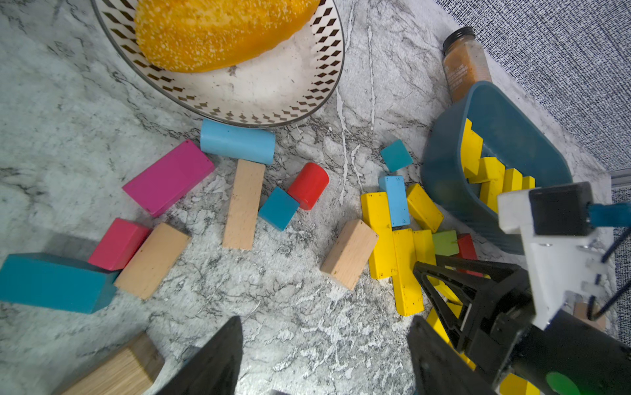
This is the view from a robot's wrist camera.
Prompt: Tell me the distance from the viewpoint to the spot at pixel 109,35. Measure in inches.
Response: 5.9 inches

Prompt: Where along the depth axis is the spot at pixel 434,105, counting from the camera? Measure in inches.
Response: 13.0 inches

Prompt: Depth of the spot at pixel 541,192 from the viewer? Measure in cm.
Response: 14.5 centimeters

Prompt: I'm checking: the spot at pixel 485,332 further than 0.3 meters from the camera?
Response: no

